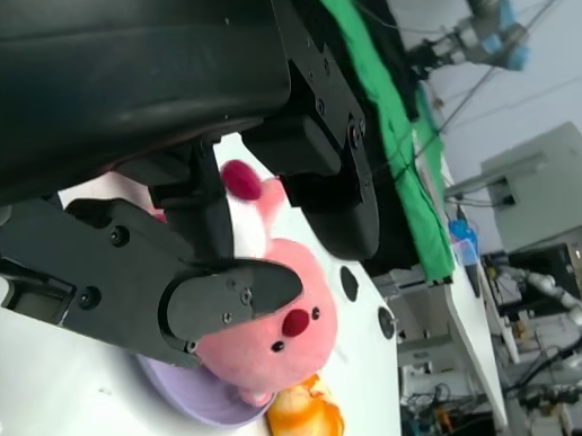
- Range to pixel column 364, row 355?
[A] 0.20 m [B] 0.67 m [C] 0.37 m [D] 0.11 m
- [B]
- Camera distance of pixel column 15, row 243?
[A] 0.07 m [B] 0.03 m
- [A]
- Who is nearer to the camera, pixel column 433, row 349 or pixel column 103, row 256?
[A] pixel column 103, row 256 [B] pixel column 433, row 349
- [A]
